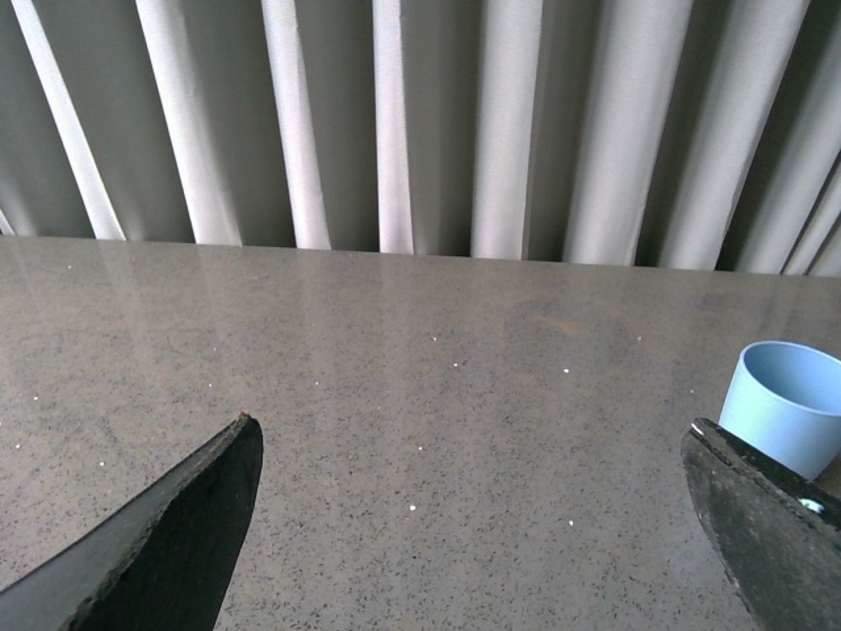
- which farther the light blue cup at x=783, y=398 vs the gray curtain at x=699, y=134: gray curtain
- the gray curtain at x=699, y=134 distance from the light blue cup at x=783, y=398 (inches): 16.9
